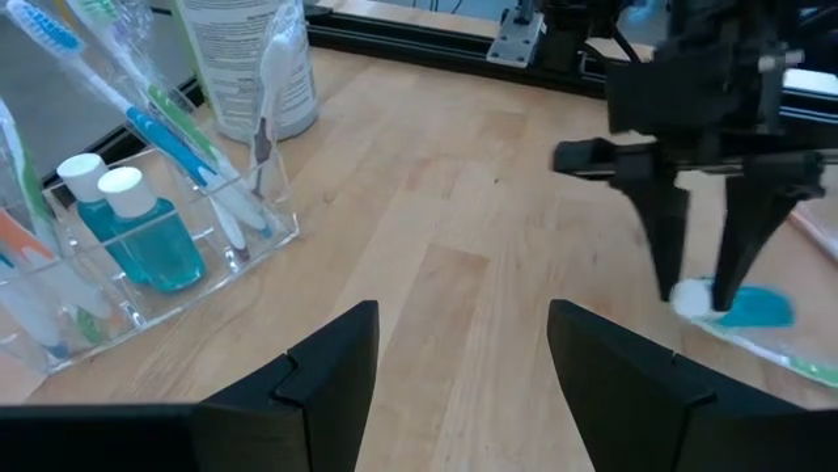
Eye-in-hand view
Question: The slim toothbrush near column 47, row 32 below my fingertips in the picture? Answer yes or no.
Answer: No.

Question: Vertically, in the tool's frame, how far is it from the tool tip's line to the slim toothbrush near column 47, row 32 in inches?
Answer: up by 3.2

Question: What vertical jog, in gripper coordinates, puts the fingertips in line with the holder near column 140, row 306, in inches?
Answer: down by 3.2

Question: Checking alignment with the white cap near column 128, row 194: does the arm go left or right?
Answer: left

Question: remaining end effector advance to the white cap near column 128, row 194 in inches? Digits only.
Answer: 5.1

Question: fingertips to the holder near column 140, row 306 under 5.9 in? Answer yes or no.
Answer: No.

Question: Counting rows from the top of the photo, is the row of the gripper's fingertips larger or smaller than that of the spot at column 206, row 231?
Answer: Larger.

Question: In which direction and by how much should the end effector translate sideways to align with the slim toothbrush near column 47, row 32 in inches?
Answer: left by 7.9

